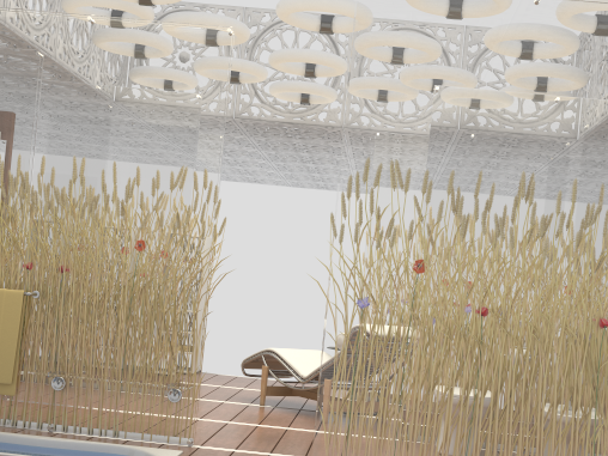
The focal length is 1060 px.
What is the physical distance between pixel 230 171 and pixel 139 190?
35.7 feet

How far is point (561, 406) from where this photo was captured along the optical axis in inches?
202

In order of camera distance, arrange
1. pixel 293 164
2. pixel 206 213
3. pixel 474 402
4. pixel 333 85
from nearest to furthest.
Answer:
1. pixel 474 402
2. pixel 206 213
3. pixel 333 85
4. pixel 293 164

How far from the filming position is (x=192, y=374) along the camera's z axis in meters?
6.54

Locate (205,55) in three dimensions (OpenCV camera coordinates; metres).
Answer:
(-0.61, -1.06, 6.65)

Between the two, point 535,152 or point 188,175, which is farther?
point 188,175

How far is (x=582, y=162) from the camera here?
520 centimetres

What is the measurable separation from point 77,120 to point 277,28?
5441mm

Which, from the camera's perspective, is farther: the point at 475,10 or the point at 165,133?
the point at 165,133

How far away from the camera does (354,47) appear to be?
5321 mm

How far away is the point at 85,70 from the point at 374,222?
2.42m

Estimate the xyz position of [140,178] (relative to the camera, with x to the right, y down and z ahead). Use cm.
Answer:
(-101, -30, 663)

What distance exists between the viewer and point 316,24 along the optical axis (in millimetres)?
8122

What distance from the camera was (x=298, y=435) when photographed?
7.47 meters

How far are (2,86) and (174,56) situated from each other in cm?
109

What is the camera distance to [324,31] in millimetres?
8145

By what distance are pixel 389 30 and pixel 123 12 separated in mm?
3927

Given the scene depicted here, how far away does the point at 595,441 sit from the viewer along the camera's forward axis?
512 cm

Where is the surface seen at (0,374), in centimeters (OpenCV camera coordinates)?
(-186, 90, 654)

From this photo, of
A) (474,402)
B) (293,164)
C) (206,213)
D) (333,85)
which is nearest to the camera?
(474,402)

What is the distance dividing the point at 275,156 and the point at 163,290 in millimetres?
8300

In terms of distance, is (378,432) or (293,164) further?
(293,164)

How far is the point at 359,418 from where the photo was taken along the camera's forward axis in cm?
521
